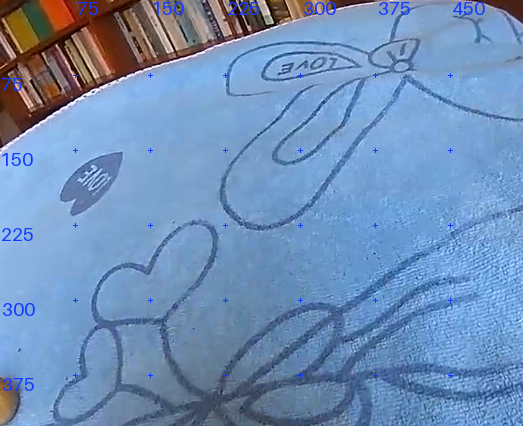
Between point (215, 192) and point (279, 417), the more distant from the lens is point (215, 192).
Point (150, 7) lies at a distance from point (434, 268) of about 1480 millimeters.
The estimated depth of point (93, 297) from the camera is 247 millimeters.
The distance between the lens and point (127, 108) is 443 millimeters.
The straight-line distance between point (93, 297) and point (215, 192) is 92 millimeters.
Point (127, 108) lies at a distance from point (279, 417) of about 366 millimeters.
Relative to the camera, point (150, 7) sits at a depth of 1406 millimeters.
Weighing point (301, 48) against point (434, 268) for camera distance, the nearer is point (434, 268).
